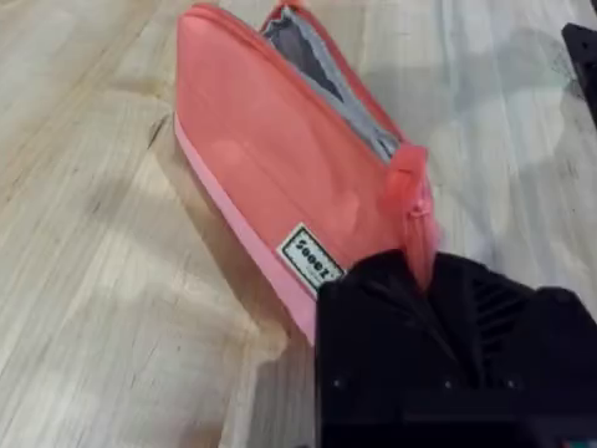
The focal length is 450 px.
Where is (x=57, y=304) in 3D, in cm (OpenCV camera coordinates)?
(-12.3, 4.1, 23.4)

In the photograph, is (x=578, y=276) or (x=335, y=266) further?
(x=578, y=276)

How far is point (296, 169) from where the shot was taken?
0.208 meters

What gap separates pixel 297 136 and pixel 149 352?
0.430 feet

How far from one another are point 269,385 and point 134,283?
92mm

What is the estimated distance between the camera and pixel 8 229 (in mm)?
252

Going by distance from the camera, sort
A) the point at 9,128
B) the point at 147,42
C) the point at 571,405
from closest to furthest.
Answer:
the point at 571,405 → the point at 9,128 → the point at 147,42

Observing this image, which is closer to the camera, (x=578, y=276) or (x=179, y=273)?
(x=179, y=273)

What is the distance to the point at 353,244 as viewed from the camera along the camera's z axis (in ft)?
0.656

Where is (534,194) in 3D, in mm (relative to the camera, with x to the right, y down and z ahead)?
(191, -24, 363)

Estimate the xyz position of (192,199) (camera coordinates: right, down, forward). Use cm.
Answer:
(-6.7, -1.5, 28.9)

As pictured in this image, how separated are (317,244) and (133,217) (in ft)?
0.414

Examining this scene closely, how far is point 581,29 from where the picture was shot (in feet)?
1.782

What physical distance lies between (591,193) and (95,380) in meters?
0.396

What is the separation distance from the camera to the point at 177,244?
268 millimetres

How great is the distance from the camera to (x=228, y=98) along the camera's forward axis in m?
0.222

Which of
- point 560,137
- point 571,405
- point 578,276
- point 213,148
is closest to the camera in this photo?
point 571,405

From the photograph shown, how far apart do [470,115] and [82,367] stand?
0.362m

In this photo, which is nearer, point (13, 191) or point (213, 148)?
point (213, 148)

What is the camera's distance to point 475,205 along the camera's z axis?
0.341m

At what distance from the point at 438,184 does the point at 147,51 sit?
0.250 metres

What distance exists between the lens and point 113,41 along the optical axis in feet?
1.177

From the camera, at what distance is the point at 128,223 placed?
270 mm
